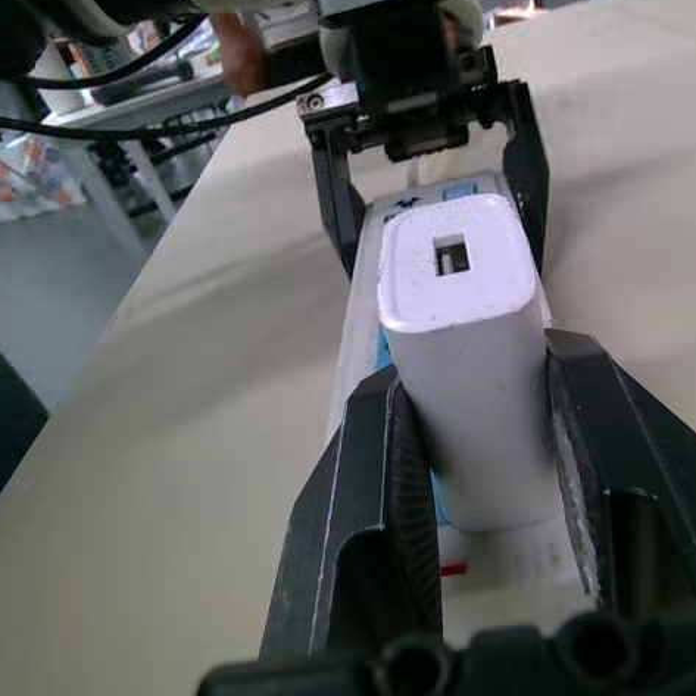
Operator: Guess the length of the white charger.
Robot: ~2.2 inches
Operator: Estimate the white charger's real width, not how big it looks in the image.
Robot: ~0.8 inches
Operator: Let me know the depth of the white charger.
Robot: ~3.1 inches
